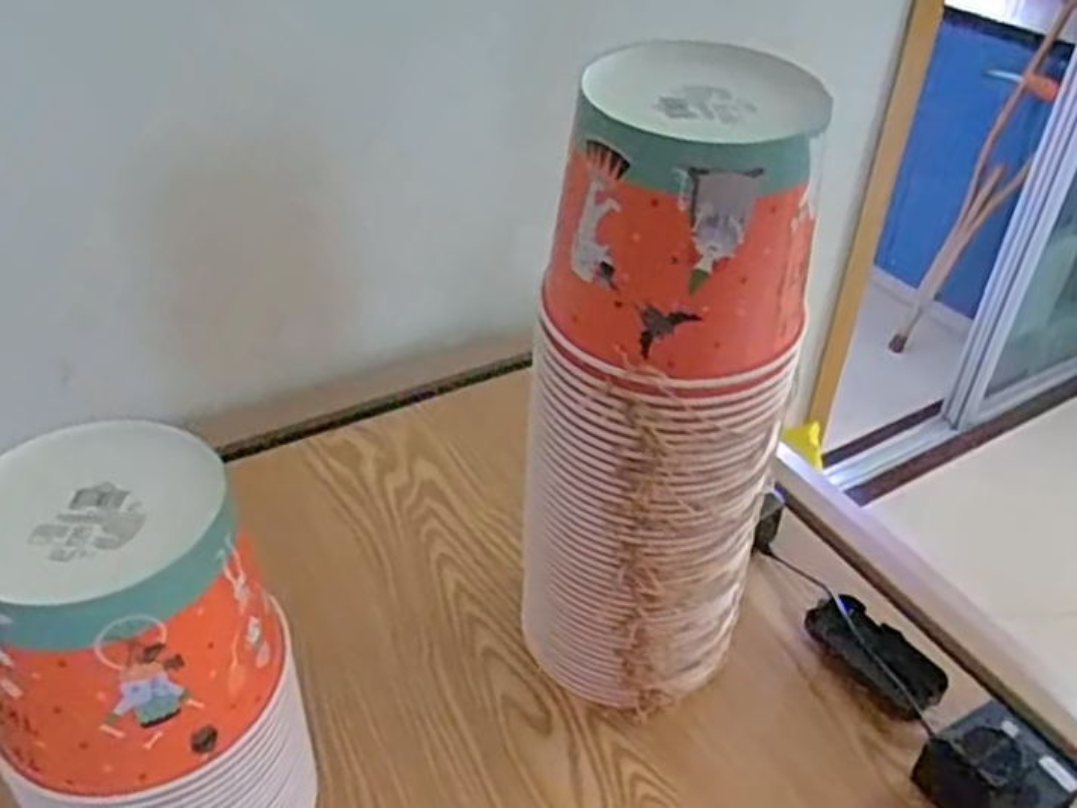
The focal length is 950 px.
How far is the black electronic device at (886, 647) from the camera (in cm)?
72.5
